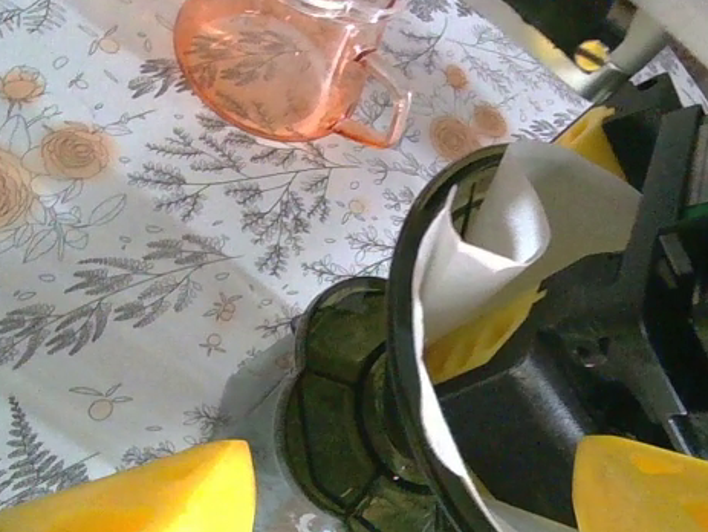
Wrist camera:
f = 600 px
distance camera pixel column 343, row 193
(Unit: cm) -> about 33.1 centimetres
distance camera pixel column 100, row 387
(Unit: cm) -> about 24.5 centimetres
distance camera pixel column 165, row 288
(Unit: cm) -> about 27.0 centimetres
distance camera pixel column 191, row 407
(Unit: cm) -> about 25.7 centimetres
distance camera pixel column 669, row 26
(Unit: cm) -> about 8.7 centimetres
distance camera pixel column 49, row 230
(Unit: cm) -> about 25.9 centimetres
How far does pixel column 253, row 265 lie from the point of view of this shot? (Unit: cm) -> about 29.2 centimetres
